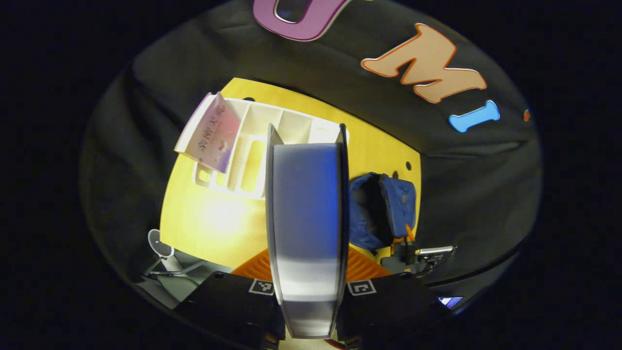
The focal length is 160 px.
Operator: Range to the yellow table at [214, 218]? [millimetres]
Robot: 389
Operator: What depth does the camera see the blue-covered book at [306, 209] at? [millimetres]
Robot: 78
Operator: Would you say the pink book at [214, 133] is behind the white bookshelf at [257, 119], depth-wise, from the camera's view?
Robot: no
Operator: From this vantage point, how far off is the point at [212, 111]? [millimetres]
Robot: 232
